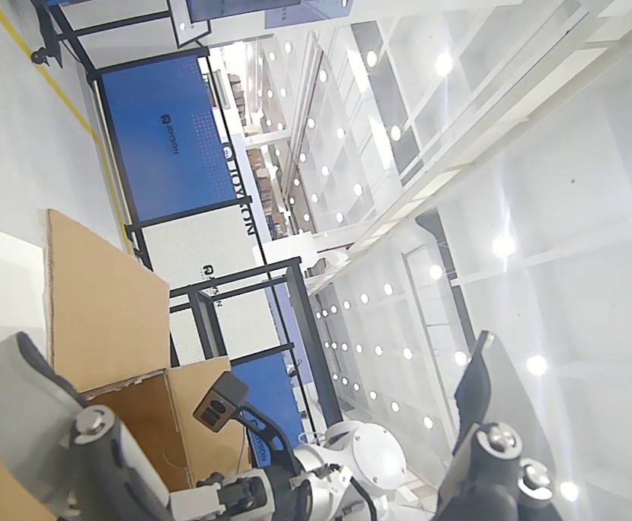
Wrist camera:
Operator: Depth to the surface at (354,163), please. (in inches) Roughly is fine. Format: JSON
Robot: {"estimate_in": 254}
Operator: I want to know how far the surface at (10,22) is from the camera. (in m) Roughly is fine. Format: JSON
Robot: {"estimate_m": 2.08}
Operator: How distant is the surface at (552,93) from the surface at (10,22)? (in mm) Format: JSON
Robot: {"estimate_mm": 5002}
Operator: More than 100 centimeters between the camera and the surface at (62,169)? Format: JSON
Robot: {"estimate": true}
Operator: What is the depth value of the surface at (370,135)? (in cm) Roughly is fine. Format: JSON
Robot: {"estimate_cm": 606}
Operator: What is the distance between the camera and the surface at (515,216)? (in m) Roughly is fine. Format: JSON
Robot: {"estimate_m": 4.90}
